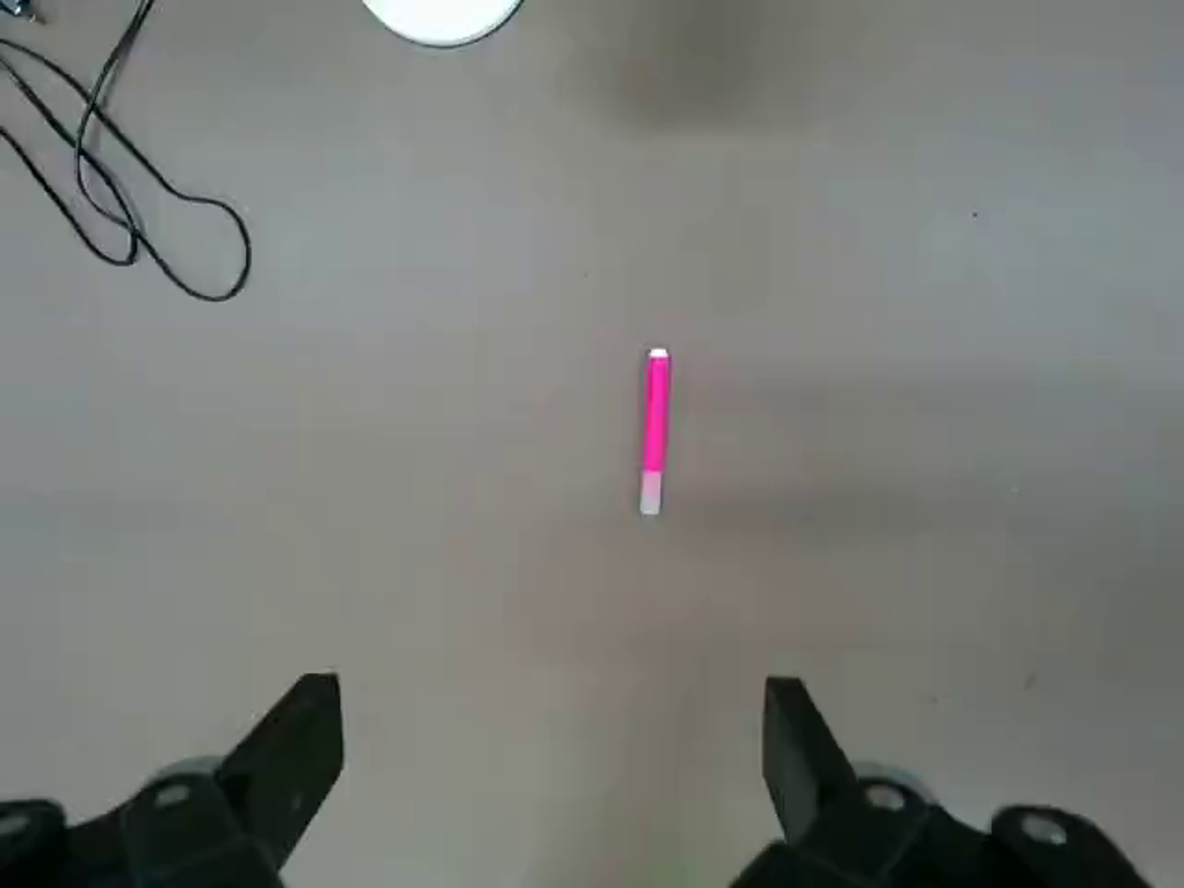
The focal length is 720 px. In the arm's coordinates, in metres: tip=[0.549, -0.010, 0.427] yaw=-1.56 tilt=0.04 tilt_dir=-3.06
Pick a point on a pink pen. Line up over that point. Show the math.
Pink pen: pixel (659, 359)
Where the gripper would land: (592, 426)
Gap right in the picture ≈ 0.053 m
Gap up in the picture ≈ 0.054 m
Picture right, in the arm's axes = (cos(yaw), sin(yaw)) = (cos(-1.56), sin(-1.56)) = (0.011, -1.000)
Picture up, in the arm's axes = (-sin(yaw), cos(yaw)) = (1.000, 0.011)
Move = gap right × picture right + gap up × picture up = 0.053 × (0.011, -1.000) + 0.054 × (1.000, 0.011) = (0.055, -0.052) m
Target = tip + move = (0.549, -0.010) + (0.055, -0.052) = (0.604, -0.062) m
Length of the move = √(0.055² + (-0.052)²) = 0.076 m
Lined up to begin with (within 0.02 m)? 0.076 ≥ 0.02, so no
